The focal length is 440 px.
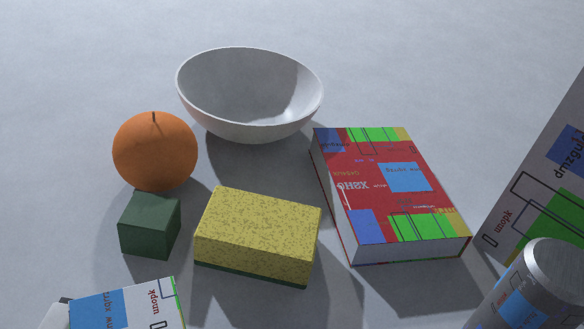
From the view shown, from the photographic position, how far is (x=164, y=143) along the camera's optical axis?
41.4 cm

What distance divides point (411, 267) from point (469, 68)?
19.31 inches

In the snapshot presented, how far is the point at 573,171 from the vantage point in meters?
0.370

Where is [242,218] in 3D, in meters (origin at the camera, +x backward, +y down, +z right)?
(-0.398, 0.048, -0.044)

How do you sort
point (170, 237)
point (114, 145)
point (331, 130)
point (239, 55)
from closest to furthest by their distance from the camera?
point (170, 237)
point (114, 145)
point (331, 130)
point (239, 55)

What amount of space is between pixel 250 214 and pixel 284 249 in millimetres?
48

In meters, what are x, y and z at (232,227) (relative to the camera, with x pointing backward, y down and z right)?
(-0.388, 0.055, -0.052)

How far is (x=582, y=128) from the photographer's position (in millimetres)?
352

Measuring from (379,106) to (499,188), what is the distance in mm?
199

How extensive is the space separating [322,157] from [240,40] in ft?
1.120

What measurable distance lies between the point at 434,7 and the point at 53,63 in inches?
31.08

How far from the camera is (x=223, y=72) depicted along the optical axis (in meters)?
0.598

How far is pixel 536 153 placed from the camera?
15.21 inches

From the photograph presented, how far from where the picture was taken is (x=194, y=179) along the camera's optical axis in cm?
48.3

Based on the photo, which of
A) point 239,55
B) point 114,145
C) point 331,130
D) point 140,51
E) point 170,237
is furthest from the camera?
point 140,51

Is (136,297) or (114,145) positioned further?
(114,145)

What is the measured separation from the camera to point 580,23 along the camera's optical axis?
1065 millimetres

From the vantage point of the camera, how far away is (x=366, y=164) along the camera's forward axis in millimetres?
490

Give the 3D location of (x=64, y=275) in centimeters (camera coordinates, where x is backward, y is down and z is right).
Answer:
(-37.4, 9.4, -19.3)

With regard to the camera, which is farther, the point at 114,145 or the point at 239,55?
the point at 239,55

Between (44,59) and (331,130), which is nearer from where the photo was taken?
(331,130)

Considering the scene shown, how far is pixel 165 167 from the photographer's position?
41.7 centimetres

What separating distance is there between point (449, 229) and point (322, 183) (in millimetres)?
145
